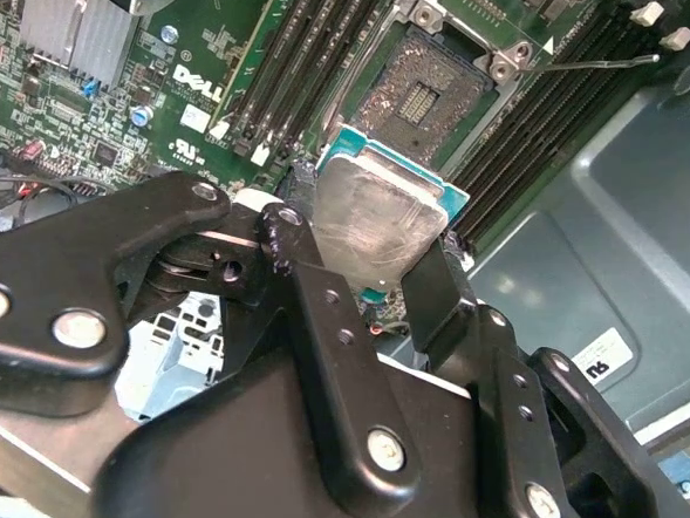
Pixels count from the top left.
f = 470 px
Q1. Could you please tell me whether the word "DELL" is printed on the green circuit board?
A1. Yes, it is.

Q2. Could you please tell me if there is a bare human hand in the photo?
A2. No, there isn't.

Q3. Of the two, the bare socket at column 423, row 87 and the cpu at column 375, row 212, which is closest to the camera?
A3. cpu

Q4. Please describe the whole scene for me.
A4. A black robotic gripper reaches toward a green computer circuit board and holds a silver, square chip with teal edges. Beyond the chip are an open processor socket and rows of long, dark memory slots. A grey metal panel is on the right.

